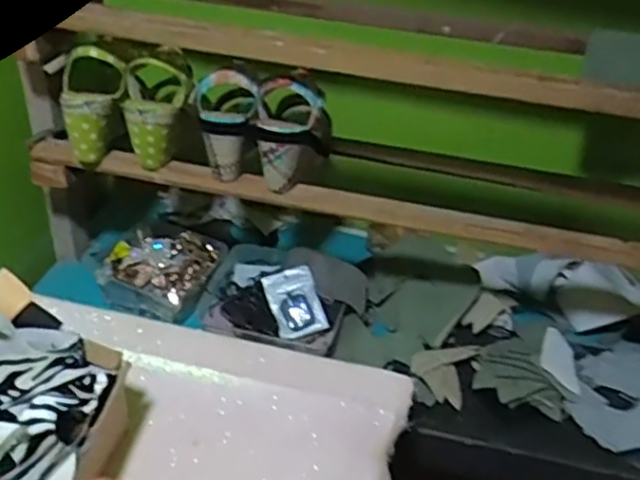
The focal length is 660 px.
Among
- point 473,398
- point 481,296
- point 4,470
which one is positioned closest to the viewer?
point 4,470

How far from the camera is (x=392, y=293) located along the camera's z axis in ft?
3.421

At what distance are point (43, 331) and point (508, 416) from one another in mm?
600

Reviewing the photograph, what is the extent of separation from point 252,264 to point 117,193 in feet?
1.191

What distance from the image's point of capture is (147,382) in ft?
2.342

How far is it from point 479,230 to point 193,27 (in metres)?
0.418

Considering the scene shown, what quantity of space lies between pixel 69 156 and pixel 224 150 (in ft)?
0.706

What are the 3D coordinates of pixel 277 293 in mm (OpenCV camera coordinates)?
(-59, 76, 929)

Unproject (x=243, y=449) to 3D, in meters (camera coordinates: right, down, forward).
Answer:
(-0.077, 0.211, 0.666)

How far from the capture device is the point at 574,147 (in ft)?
3.091

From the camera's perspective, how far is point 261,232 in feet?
3.787

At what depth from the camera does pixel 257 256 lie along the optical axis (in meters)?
1.040

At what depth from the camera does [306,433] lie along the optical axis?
27.07 inches

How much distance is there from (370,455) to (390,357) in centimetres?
28.1

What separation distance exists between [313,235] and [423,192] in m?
0.242

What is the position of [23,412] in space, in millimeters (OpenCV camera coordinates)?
(-244, 141, 542)

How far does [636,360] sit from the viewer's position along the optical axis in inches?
38.66

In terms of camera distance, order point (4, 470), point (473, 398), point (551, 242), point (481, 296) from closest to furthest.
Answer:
point (4, 470) → point (551, 242) → point (473, 398) → point (481, 296)

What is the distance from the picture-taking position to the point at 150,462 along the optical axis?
659 millimetres

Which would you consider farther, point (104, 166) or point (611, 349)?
point (611, 349)

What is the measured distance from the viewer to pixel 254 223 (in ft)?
3.917

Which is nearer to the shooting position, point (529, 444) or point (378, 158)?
point (529, 444)

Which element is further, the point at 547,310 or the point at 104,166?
the point at 547,310
